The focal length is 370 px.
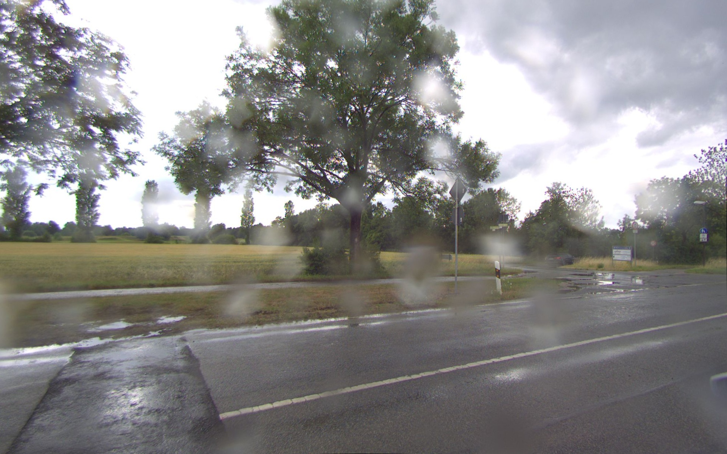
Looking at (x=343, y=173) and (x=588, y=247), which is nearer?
(x=343, y=173)

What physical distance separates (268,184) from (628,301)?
61.6 feet

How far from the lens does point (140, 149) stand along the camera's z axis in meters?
16.3

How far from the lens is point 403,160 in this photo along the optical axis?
766 inches

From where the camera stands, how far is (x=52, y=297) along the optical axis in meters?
8.09

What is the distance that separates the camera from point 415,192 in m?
22.0

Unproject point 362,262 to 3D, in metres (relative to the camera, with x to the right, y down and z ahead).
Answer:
(-0.16, 1.57, 18.38)

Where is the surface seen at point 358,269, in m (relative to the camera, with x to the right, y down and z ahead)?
(-0.35, 1.79, 17.45)

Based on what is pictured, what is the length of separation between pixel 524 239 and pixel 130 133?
59678 mm

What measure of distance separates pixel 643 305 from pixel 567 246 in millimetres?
47977

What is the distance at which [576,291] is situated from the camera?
11.3 metres

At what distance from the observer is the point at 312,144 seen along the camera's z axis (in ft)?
49.5

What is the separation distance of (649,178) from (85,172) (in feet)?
244

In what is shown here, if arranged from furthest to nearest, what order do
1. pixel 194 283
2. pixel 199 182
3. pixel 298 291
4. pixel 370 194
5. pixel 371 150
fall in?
1. pixel 371 150
2. pixel 370 194
3. pixel 199 182
4. pixel 194 283
5. pixel 298 291

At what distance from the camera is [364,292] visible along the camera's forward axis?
10342 millimetres

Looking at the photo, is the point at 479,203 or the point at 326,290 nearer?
the point at 326,290

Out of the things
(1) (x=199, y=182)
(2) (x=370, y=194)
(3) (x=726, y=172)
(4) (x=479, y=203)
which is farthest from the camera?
(4) (x=479, y=203)

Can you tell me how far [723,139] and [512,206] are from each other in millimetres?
28454

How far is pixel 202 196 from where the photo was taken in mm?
13765

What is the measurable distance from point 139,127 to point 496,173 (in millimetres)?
16079

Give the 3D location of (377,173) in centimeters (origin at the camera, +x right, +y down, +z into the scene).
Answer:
(58, -278, 1928)

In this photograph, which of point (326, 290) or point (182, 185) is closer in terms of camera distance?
point (326, 290)

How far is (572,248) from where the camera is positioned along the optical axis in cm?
5141
